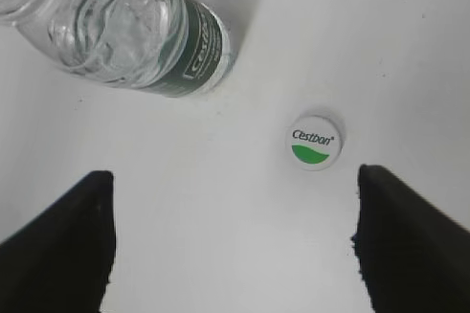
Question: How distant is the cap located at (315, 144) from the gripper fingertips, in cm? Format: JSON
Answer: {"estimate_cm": 15.2}

